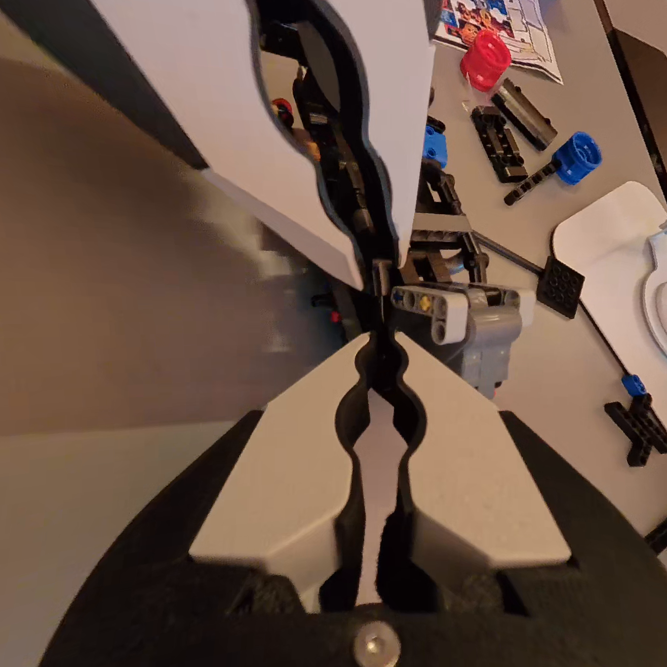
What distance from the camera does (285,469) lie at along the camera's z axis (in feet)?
0.255

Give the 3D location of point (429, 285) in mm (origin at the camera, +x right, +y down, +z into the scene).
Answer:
(34, -16, 139)

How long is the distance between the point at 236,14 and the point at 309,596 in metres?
0.113

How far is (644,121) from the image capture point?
38.9 centimetres

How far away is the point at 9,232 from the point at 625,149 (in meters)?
0.447

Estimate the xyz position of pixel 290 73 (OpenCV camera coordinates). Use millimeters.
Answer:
(-22, -144, 246)

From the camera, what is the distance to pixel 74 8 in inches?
3.22

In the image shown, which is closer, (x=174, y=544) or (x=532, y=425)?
(x=174, y=544)

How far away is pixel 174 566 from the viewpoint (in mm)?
62

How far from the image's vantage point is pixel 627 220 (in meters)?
0.309

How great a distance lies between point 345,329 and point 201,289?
6.7 cm

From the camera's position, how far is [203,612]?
0.180 ft

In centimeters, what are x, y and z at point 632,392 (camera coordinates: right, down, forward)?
(20.4, 4.1, 24.6)

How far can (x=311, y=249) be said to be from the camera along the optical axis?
126mm

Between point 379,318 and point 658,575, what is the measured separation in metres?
0.108

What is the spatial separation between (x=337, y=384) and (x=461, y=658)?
0.066 metres

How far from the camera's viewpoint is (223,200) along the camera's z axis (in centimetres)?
20.3

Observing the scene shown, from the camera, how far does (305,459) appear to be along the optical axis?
0.080 metres

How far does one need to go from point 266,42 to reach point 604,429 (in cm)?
26.7
